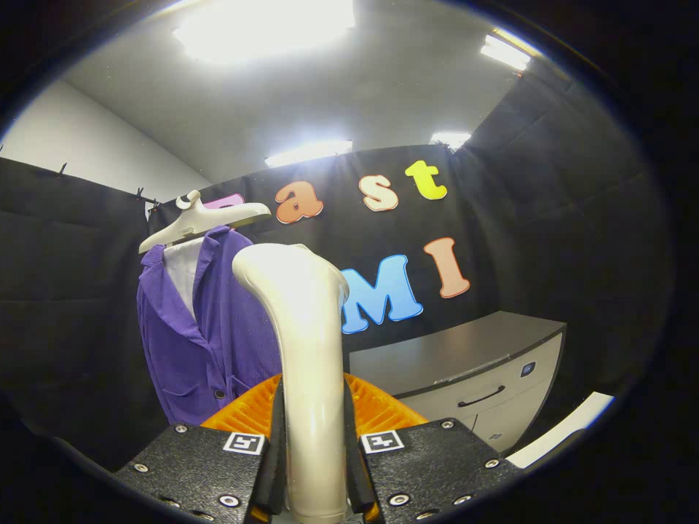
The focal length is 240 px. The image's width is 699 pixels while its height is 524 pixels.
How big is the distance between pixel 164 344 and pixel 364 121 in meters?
3.25

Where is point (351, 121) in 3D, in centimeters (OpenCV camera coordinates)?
(10.5, -204.7, 253.9)

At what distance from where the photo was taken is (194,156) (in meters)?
2.40

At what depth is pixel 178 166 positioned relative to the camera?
2211 millimetres

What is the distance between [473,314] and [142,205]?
6.588 feet

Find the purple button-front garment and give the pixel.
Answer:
(210, 327)

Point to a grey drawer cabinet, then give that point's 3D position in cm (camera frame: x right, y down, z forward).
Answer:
(464, 371), at (23.4, 23.5, 37.8)

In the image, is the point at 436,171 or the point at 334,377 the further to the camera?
the point at 436,171

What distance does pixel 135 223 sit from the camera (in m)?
0.96

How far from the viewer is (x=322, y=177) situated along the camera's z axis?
115.9 cm

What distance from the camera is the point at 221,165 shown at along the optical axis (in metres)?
2.83

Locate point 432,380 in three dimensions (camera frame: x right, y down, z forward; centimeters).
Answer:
(16.8, 25.4, 38.6)

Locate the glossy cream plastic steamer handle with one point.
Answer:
(304, 342)

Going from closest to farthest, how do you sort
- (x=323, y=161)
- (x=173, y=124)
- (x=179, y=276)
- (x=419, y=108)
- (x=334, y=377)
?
(x=334, y=377)
(x=179, y=276)
(x=323, y=161)
(x=173, y=124)
(x=419, y=108)

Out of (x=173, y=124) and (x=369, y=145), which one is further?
(x=369, y=145)

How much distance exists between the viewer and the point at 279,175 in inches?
45.26

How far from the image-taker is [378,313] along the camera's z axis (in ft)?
3.18

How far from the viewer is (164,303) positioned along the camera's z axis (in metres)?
0.38

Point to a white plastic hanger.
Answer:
(202, 218)

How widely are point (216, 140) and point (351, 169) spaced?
2265mm

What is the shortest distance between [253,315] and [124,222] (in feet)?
3.97
